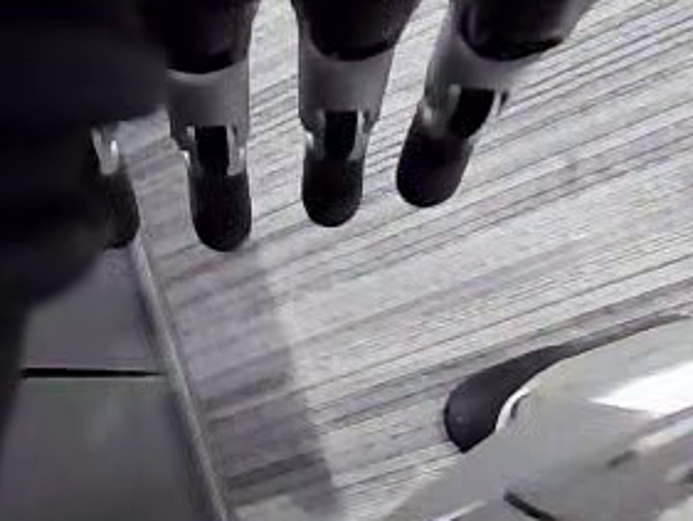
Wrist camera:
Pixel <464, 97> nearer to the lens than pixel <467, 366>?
yep
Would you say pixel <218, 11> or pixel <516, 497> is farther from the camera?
pixel <516, 497>
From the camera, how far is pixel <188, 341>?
64.7 cm
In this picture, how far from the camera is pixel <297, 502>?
61.7 cm
